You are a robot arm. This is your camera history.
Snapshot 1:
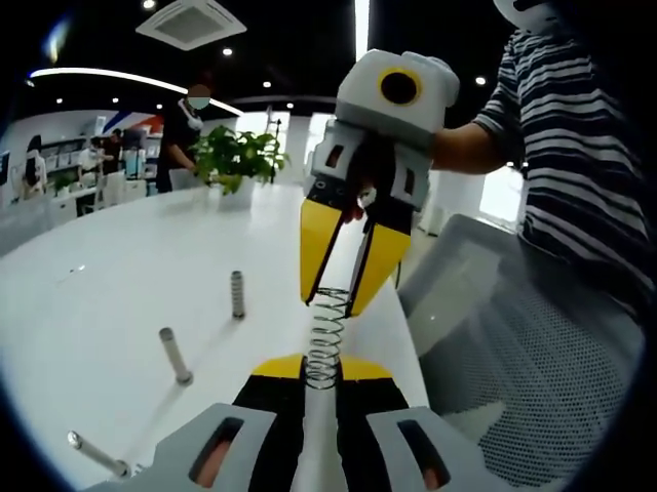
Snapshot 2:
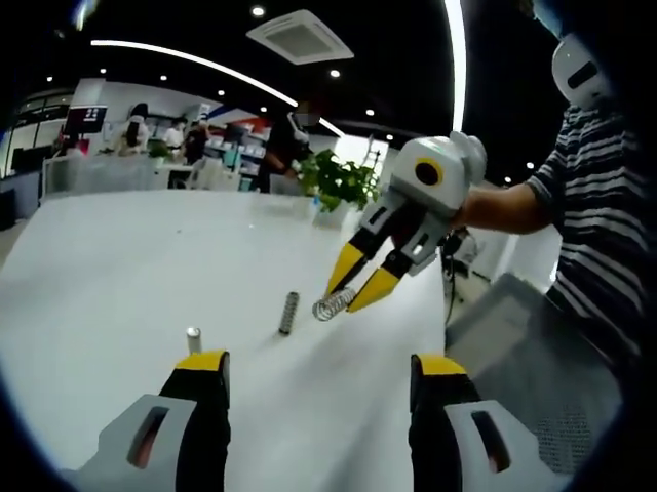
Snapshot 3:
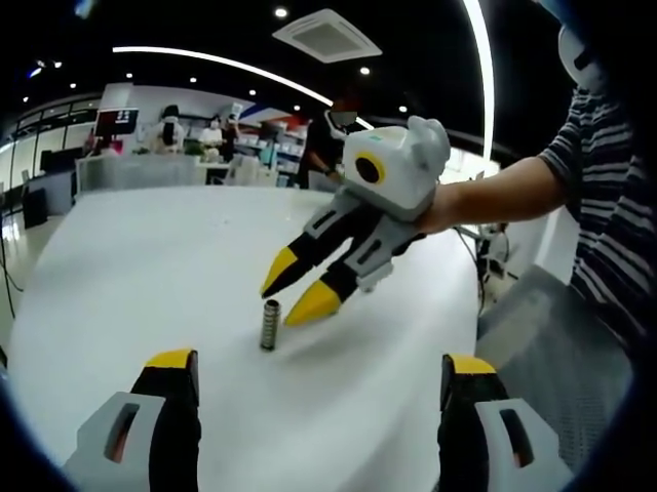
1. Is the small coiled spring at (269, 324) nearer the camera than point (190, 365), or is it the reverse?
point (190, 365)
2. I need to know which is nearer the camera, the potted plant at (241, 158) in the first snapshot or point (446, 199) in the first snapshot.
potted plant at (241, 158) in the first snapshot
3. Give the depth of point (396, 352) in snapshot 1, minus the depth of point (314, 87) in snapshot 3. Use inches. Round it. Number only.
-134
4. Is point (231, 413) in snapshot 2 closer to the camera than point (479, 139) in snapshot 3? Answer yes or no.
yes
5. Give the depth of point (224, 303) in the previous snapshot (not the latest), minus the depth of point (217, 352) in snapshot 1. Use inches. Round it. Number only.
4
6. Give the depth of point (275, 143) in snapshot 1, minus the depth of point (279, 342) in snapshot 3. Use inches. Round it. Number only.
21
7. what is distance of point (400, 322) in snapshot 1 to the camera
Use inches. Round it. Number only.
11
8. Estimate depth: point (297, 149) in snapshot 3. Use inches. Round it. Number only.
183
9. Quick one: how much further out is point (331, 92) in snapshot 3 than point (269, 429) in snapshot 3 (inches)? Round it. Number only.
143
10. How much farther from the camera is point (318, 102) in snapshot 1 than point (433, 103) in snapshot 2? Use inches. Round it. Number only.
52
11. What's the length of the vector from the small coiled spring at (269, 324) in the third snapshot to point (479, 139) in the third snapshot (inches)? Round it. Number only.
199
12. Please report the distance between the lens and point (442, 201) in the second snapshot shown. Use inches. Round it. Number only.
7
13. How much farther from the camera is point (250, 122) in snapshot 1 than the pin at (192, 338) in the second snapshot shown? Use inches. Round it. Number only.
162
